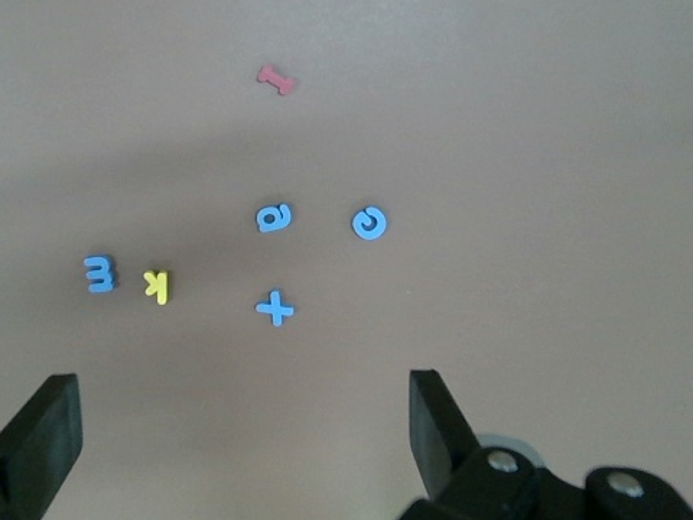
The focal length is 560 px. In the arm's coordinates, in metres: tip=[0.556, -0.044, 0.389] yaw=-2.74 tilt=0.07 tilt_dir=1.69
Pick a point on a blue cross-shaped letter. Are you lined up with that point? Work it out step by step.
Blue cross-shaped letter: pixel (275, 308)
Going straight down, the gripper lands at: (275, 166)
Error right in the picture ≈ -0.003 m
Error up in the picture ≈ -0.147 m
Picture right, in the arm's axes = (cos(yaw), sin(yaw)) = (cos(-2.74), sin(-2.74)) = (-0.920, -0.391)
Picture up, in the arm's axes = (-sin(yaw), cos(yaw)) = (0.391, -0.920)
Move = error right · picture right + error up · picture up = -0.003 · (-0.920, -0.391) + (-0.147) · (0.391, -0.920) = (-0.055, 0.136) m
Goal = tip + move = (0.556, -0.044) + (-0.055, 0.136) = (0.501, 0.092) m
Length of the move = √((-0.055)² + 0.136²) = 0.147 m
Lined up (within 0.02 m)? 0.147 ≥ 0.02, so no
